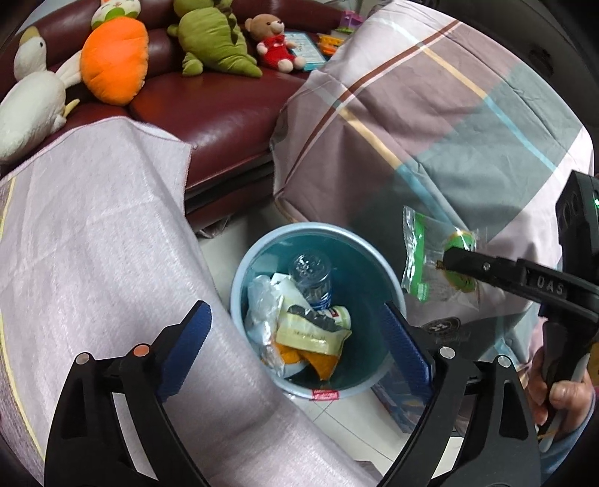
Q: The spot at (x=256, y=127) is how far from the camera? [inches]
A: 19.1 in.
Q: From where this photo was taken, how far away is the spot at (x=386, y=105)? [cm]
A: 27.3 cm.
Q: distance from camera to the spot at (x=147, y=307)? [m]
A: 0.152 m.
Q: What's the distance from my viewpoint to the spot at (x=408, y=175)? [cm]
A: 27.1 cm.
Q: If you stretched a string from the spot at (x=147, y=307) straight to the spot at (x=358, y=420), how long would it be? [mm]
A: 705 mm.
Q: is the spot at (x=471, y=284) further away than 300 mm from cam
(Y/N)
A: N.
